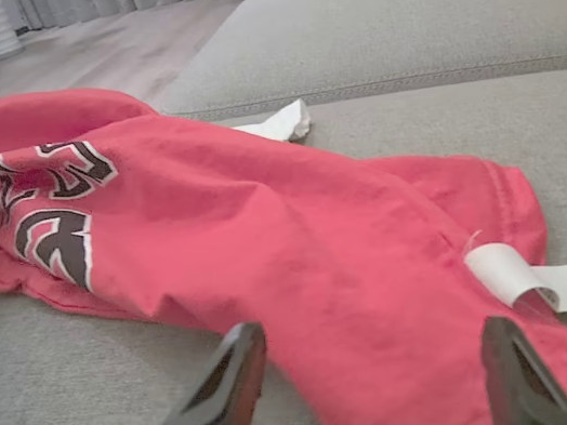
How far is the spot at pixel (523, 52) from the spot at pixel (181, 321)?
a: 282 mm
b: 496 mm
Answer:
b: 496 mm
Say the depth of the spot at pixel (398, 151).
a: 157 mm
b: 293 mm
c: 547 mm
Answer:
b: 293 mm
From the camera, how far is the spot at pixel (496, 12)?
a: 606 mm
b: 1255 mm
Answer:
a: 606 mm
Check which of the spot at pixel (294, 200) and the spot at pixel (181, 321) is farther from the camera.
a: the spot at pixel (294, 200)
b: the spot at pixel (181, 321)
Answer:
a: the spot at pixel (294, 200)
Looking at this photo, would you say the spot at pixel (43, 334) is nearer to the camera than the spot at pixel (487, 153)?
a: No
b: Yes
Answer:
b: Yes
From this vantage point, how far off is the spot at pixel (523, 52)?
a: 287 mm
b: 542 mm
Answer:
b: 542 mm
